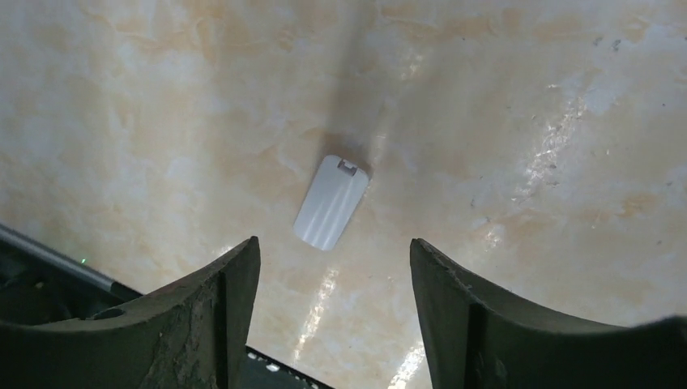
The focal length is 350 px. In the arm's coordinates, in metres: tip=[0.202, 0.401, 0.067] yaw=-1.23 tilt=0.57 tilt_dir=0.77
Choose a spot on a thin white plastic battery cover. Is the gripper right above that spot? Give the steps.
Thin white plastic battery cover: at (342, 180)
Spot straight below the gripper: (360, 202)
Gap right in the picture ≈ -0.010 m
Gap up in the picture ≈ 0.012 m
Picture right, in the arm's axes = (cos(yaw), sin(yaw)) = (cos(-1.23), sin(-1.23)) = (0.334, -0.942)
Picture up, in the arm's axes = (-sin(yaw), cos(yaw)) = (0.942, 0.334)
Move = gap right × picture right + gap up × picture up = -0.010 × (0.334, -0.942) + 0.012 × (0.942, 0.334) = (0.008, 0.013) m
Target = tip + move = (0.202, 0.401) + (0.008, 0.013) = (0.210, 0.414) m
Distance to move = √(0.008² + 0.013²) = 0.015 m
Lined up (within 0.02 m)? 0.015 < 0.02, so yes
